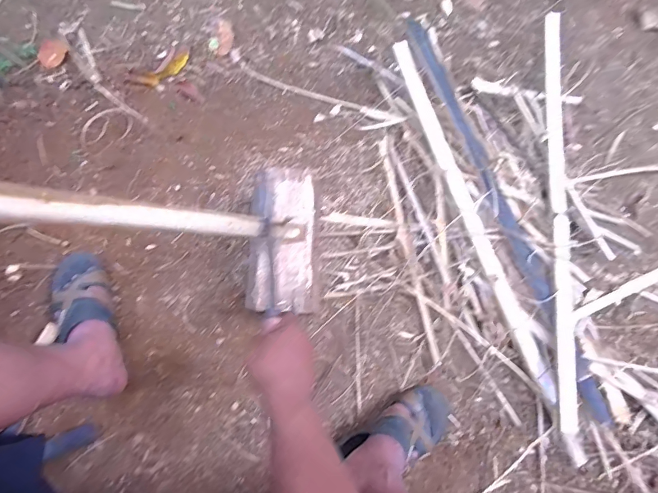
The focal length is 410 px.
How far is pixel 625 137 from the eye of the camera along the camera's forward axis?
0.964 meters

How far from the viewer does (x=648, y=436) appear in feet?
2.620

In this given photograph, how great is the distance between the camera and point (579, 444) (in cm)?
77.8

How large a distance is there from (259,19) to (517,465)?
3.706 feet

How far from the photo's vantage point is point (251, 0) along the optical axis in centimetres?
103.5

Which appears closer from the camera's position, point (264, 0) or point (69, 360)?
point (69, 360)

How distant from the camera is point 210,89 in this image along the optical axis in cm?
93.7

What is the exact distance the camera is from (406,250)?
84.0cm

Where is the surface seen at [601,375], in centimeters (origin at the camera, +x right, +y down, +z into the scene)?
(52.3, 25.0, 79.9)

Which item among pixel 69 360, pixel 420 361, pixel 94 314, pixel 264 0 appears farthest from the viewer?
pixel 264 0

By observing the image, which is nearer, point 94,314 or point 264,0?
point 94,314

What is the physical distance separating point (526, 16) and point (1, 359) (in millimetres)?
1287

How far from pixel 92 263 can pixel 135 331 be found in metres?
0.153

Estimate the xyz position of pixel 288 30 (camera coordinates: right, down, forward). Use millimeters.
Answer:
(-103, -536, 1019)

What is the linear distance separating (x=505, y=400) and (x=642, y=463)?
0.913 feet

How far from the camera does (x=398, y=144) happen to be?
2.964ft

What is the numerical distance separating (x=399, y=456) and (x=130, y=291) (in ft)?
1.891

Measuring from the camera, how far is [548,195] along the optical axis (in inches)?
33.86

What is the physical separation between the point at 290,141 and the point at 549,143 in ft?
1.812

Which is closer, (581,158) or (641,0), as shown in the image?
(581,158)

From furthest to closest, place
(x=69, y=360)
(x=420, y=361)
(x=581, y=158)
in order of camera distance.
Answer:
(x=581, y=158), (x=420, y=361), (x=69, y=360)

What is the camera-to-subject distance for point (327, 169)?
90.0 cm

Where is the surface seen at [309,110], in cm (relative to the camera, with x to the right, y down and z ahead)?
(-4.8, -31.3, 94.9)
